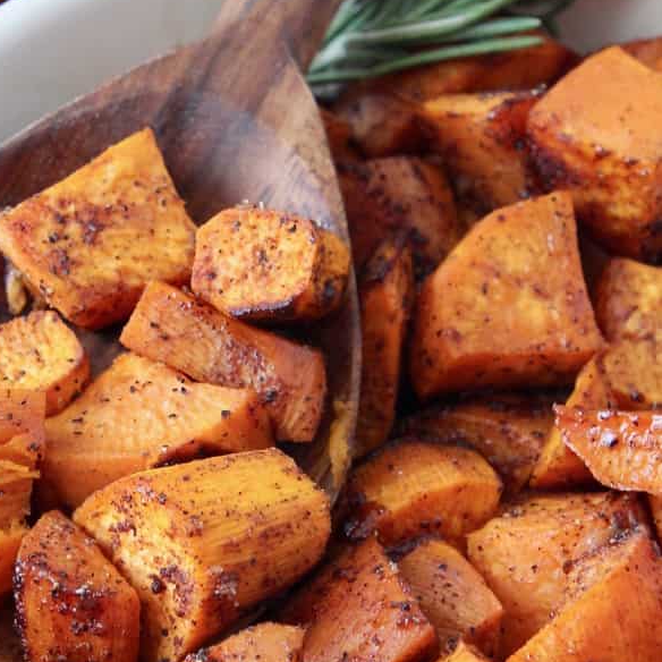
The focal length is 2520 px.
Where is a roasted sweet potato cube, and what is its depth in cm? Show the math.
Location: (208, 542)
Edges: (127, 576), (324, 492)
Size in the image = √((324 − 127)² + (576 − 492)²) = 214 px
Actual size ≈ 2.9 cm
Distance = focal length × actual size / size in the image = 2520 × 2.9 / 214 = 34.1 cm
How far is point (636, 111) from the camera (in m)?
0.38
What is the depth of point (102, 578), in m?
0.34
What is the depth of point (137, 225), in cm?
37.2
